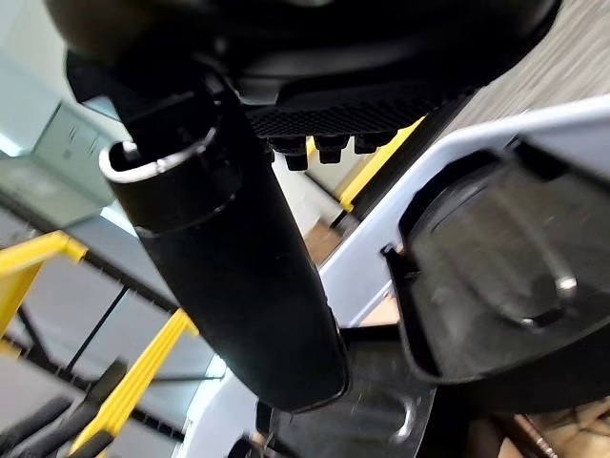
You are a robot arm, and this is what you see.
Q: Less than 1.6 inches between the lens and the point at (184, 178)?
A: No
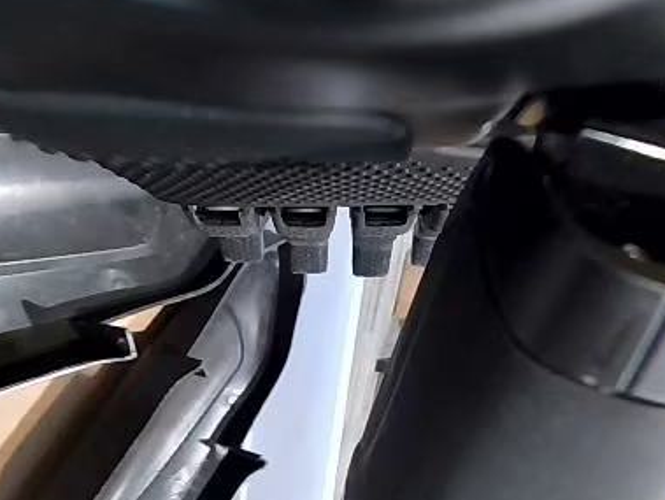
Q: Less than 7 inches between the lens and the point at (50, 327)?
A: No
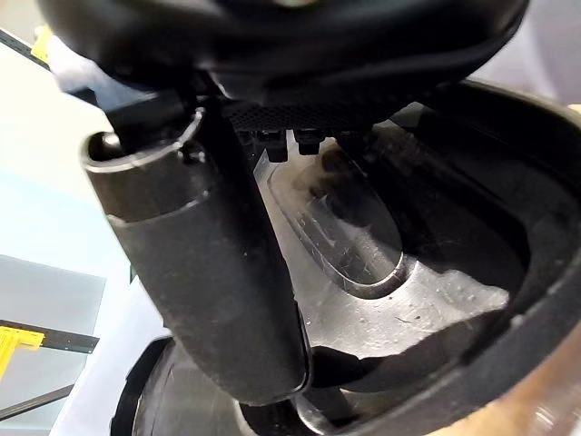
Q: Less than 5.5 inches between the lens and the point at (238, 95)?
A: Yes
